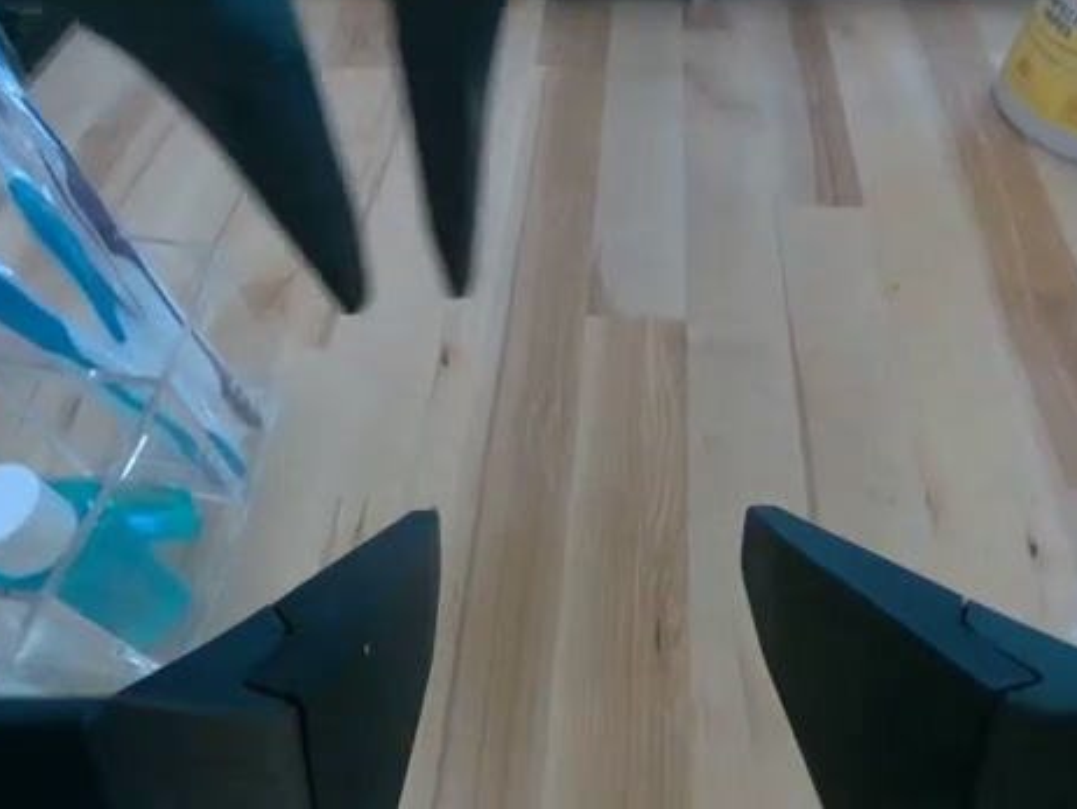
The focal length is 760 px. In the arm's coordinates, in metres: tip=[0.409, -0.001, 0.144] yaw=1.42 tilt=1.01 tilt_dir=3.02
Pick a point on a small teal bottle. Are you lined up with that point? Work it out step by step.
Small teal bottle: pixel (17, 514)
Where the gripper would land, going straight down: (592, 767)
Gap right in the picture ~ -0.144 m
Gap up in the picture ~ 0.041 m
Picture right, in the arm's axes = (cos(yaw), sin(yaw)) = (cos(1.42), sin(1.42)) = (0.150, 0.989)
Picture up, in the arm's axes = (-sin(yaw), cos(yaw)) = (-0.989, 0.150)
Move = gap right * picture right + gap up * picture up = -0.144 * (0.150, 0.989) + 0.041 * (-0.989, 0.150) = (-0.062, -0.136) m
Target = tip + move = (0.409, -0.001) + (-0.062, -0.136) = (0.347, -0.137) m
Length of the move = sqrt((-0.062)**2 + (-0.136)**2) = 0.149 m
Lined up (within 0.02 m)? 0.149 >= 0.02, so no
